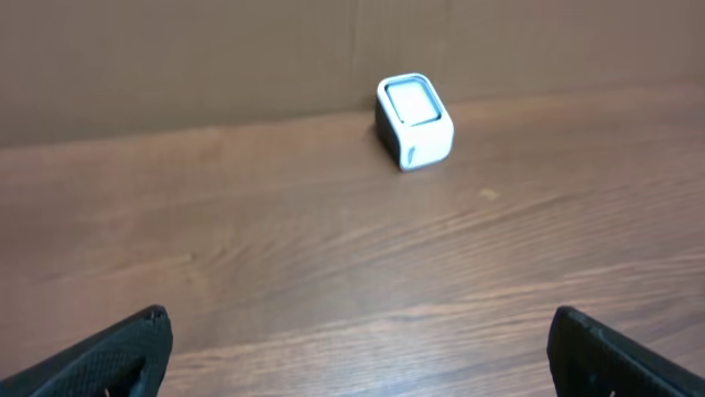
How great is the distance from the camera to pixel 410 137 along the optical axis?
512 mm

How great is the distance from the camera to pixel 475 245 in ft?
1.51

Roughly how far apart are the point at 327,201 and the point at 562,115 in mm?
479

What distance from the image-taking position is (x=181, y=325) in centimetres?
37.8

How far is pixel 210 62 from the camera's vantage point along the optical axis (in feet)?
1.79

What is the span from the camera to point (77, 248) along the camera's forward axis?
1.434ft

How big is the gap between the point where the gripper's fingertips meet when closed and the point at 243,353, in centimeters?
31.3

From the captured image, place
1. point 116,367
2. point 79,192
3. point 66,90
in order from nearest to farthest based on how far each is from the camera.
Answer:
point 116,367, point 79,192, point 66,90

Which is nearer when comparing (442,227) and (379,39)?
(442,227)

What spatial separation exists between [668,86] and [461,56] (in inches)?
19.32

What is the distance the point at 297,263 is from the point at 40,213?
0.36 m

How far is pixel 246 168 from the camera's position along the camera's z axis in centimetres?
54.0

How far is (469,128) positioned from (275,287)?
42.4 cm

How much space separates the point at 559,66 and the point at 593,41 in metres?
0.07

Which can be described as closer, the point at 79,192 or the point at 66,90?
the point at 79,192

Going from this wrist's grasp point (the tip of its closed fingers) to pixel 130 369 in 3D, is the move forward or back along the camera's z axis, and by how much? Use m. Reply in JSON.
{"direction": "back", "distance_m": 0.018}

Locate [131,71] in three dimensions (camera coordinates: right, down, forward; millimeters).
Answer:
(-336, -194, 536)

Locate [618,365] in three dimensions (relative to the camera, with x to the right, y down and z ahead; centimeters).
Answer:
(5.2, 3.2, 6.9)

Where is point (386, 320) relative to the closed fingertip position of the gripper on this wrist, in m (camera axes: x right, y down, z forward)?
(0.036, 0.098, 0.294)

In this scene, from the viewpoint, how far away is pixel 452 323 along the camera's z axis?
1.277ft

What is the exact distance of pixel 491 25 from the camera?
58.5cm

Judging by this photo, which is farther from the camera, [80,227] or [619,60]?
[619,60]

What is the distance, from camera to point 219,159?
551 mm

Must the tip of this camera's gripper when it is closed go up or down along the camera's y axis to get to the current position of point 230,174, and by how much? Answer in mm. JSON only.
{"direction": "up", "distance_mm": 71}

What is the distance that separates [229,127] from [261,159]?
0.337 feet

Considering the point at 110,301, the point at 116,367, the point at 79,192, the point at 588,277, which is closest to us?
the point at 116,367

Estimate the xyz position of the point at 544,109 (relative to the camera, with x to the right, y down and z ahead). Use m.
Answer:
(0.359, -0.169, 0.668)
